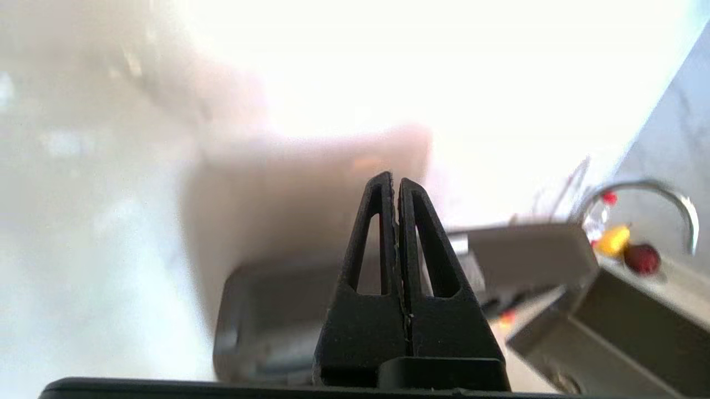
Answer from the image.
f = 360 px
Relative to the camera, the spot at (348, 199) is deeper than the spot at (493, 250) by 13 cm.
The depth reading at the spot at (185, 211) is 27 cm.
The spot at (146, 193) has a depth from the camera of 24 cm.
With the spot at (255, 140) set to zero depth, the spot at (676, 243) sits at 53 cm.
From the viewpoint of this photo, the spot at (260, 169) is 28 cm away.
